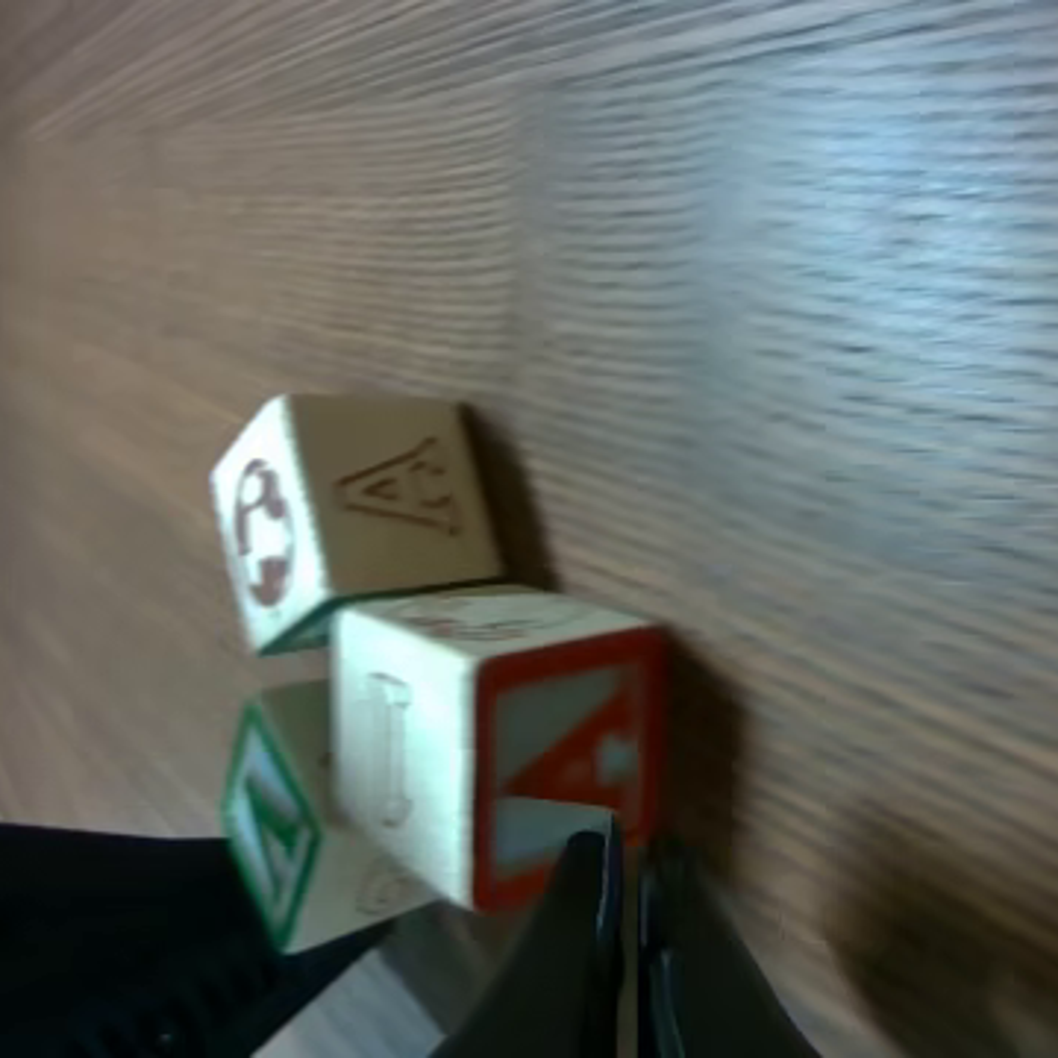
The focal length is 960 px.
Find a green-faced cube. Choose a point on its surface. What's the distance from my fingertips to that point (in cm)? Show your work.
Where the fingertips would meet: at (627, 877), depth ≈ 9.5 cm
Green-faced cube: at (327, 886), depth ≈ 13.3 cm
Forward = object depth - fingertip depth = 13.3 - 9.5 = 3.8 cm
Right of the fingertips ≈ -4.2 cm
Down from the fingertips ≈ 1.5 cm
Distance = √(forward² + right² + down²) = √(3.8² + (-4.2)² + 1.5²) = 5.9 cm
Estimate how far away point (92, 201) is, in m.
0.287
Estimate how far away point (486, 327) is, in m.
0.144
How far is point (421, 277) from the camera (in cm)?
15.6
